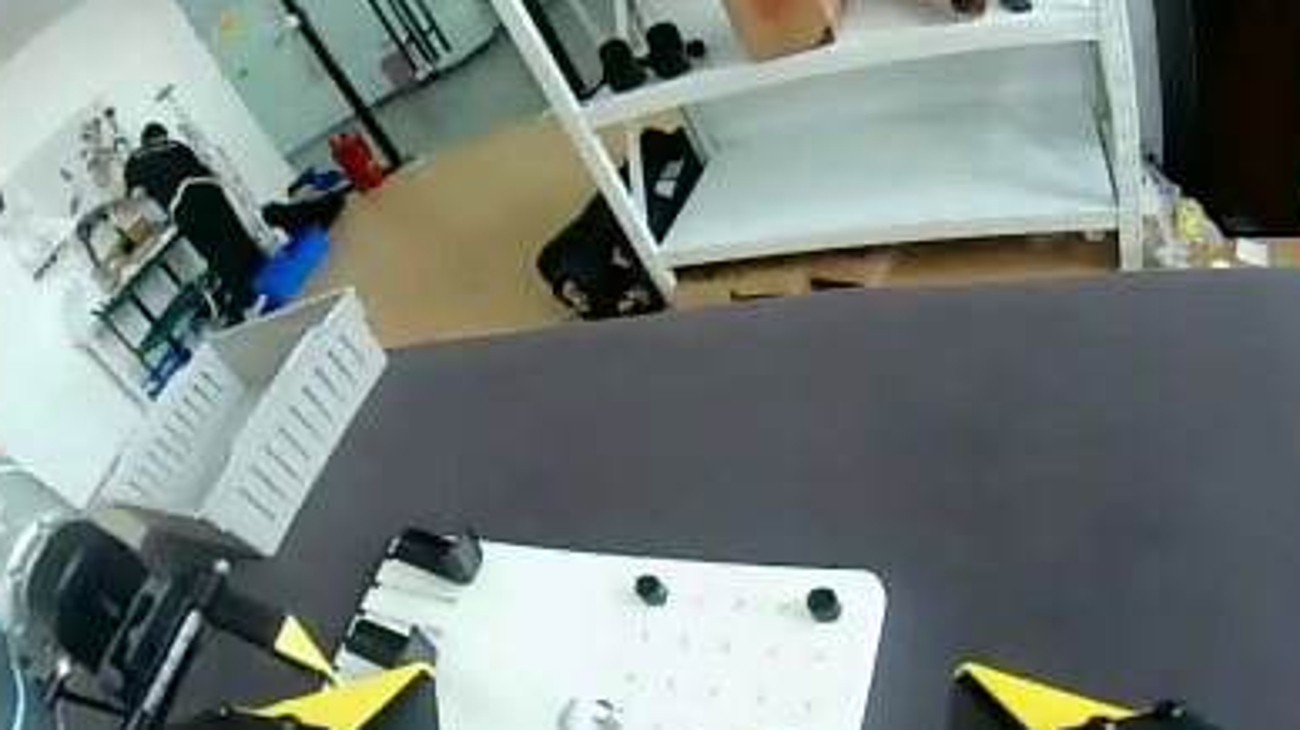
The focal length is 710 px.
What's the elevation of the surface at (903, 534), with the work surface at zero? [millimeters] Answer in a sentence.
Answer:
It's 0 mm up.
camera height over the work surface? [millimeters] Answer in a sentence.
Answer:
It's 258 mm up.
